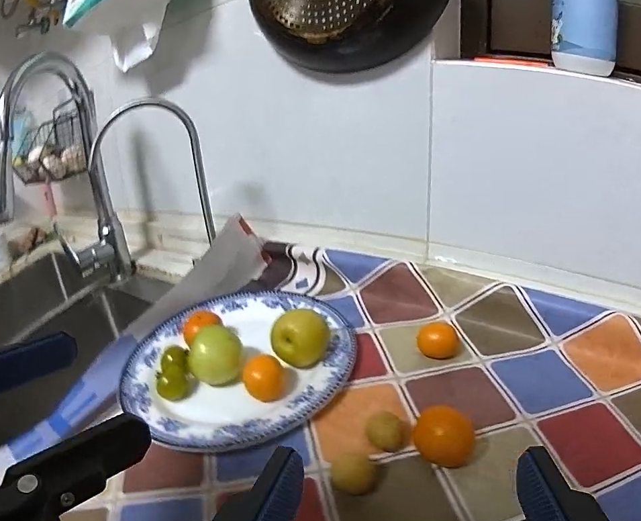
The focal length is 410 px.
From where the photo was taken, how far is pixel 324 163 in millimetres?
455

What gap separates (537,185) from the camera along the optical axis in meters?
0.33

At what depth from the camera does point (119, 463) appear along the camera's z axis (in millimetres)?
108

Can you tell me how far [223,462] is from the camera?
260mm

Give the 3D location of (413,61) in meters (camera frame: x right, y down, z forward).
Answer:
(0.076, -0.191, 0.353)

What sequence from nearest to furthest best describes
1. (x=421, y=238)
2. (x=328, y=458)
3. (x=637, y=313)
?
(x=328, y=458) < (x=637, y=313) < (x=421, y=238)

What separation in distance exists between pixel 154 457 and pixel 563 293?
0.38 meters

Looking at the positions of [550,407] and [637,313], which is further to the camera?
[637,313]

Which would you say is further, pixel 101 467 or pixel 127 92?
pixel 127 92

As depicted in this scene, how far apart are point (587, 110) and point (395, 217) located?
0.22 meters

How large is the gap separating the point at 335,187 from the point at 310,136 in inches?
2.57

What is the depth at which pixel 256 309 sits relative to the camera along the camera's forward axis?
433 millimetres

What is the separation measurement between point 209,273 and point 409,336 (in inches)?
9.09

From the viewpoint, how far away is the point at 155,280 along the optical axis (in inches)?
23.80

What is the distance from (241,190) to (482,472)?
446 millimetres

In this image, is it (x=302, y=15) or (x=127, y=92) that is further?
(x=127, y=92)

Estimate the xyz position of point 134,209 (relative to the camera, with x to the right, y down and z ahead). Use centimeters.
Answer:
(-35.3, -10.7, 72.7)

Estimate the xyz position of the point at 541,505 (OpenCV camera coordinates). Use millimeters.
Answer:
(51, 57, 75)

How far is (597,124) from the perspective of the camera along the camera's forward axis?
278mm

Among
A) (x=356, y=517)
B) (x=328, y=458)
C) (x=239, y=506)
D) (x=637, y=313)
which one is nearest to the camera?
(x=239, y=506)

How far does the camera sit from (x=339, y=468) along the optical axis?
226 mm

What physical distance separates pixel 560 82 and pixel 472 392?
27.1cm

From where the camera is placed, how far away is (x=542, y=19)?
321mm
